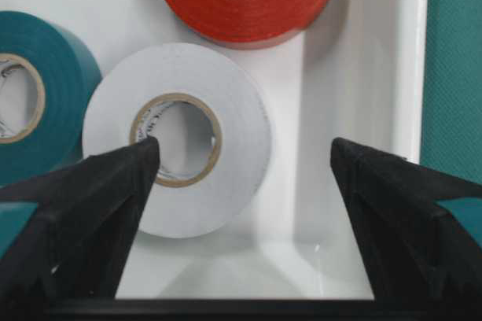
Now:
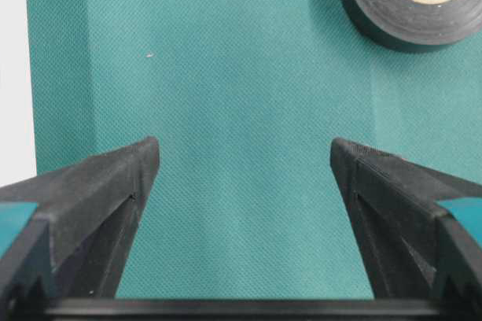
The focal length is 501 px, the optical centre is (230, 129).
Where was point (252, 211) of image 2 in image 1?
out of view
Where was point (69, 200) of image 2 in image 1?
on the gripper
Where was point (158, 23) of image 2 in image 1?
out of view
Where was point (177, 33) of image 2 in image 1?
out of view
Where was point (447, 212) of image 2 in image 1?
on the gripper
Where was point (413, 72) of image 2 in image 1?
out of view
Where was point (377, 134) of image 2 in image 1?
out of view
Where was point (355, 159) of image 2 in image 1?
on the gripper
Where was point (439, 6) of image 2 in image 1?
out of view
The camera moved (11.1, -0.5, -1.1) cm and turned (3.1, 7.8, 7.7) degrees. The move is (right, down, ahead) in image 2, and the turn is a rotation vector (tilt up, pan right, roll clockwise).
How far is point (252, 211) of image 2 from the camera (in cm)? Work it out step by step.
Same point in image 1: out of view, so can't triangulate
Estimated depth ≈ 21.6 cm
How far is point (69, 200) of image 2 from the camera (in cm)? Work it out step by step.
Same point in image 1: it moves with the camera, so can't triangulate
Estimated depth ≈ 10.4 cm
